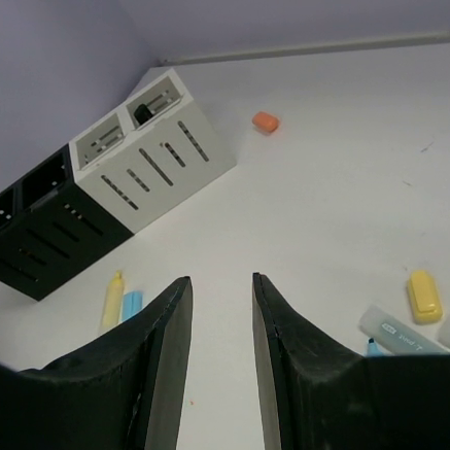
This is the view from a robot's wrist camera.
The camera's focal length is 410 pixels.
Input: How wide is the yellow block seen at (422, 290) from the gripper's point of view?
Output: Around 0.9in
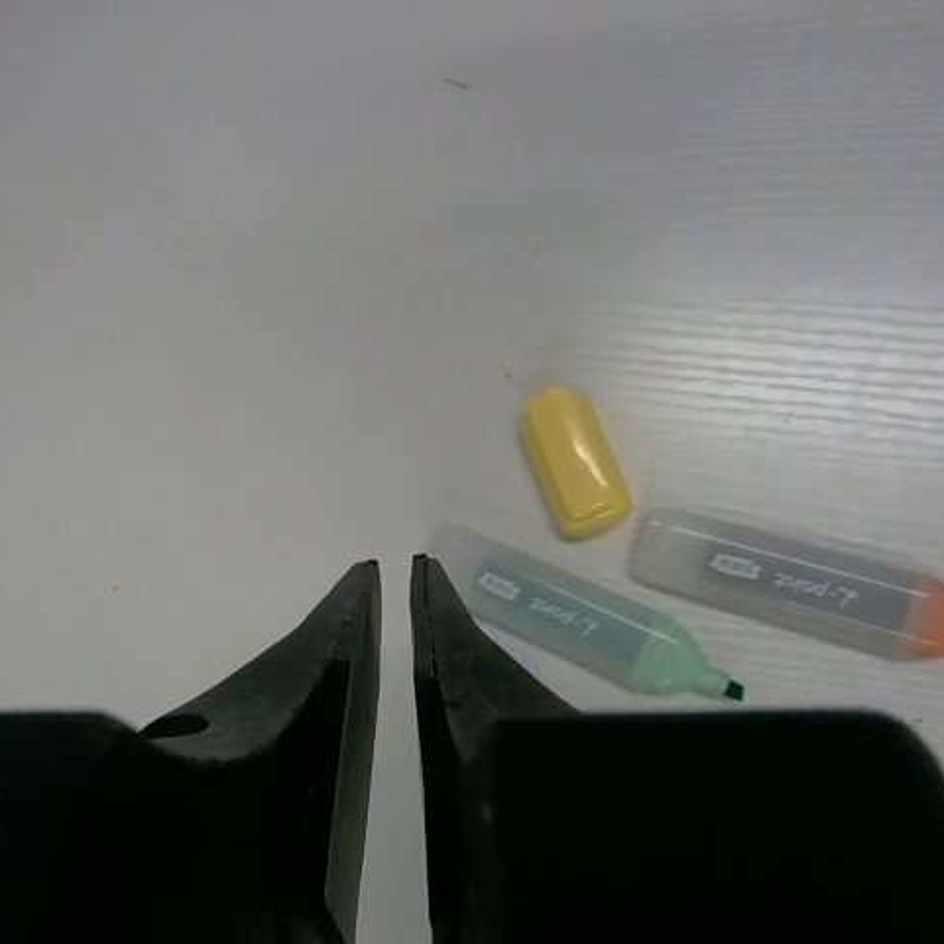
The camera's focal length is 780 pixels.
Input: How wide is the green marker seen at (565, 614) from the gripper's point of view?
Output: Around 0.9in
